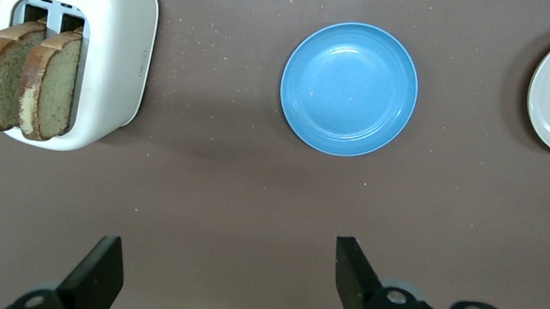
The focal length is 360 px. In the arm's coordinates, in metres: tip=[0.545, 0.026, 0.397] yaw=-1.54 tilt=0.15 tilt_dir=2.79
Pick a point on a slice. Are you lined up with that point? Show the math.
Slice: pixel (1, 53)
Spot straight below the gripper: (261, 87)
Offset right in the picture ≈ -0.233 m
Offset up in the picture ≈ 0.075 m
Picture right, in the arm's axes = (cos(yaw), sin(yaw)) = (cos(-1.54), sin(-1.54)) = (0.031, -1.000)
Picture up, in the arm's axes = (-sin(yaw), cos(yaw)) = (1.000, 0.031)
Move = offset right × picture right + offset up × picture up = -0.233 × (0.031, -1.000) + 0.075 × (1.000, 0.031) = (0.068, 0.235) m
Goal = tip + move = (0.545, 0.026) + (0.068, 0.235) = (0.613, 0.261) m
Length of the move = √(0.068² + 0.235²) = 0.245 m
Lined up (within 0.02 m)? 0.245 ≥ 0.02, so no
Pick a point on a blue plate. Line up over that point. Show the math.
Blue plate: pixel (349, 81)
Spot straight below the gripper: (261, 87)
Offset right in the picture ≈ 0.131 m
Offset up in the picture ≈ 0.007 m
Picture right, in the arm's axes = (cos(yaw), sin(yaw)) = (cos(-1.54), sin(-1.54)) = (0.031, -1.000)
Picture up, in the arm's axes = (-sin(yaw), cos(yaw)) = (1.000, 0.031)
Move = offset right × picture right + offset up × picture up = 0.131 × (0.031, -1.000) + 0.007 × (1.000, 0.031) = (0.011, -0.131) m
Goal = tip + move = (0.545, 0.026) + (0.011, -0.131) = (0.556, -0.105) m
Length of the move = √(0.011² + (-0.131)²) = 0.131 m
Lined up to begin with (within 0.02 m)? 0.131 ≥ 0.02, so no
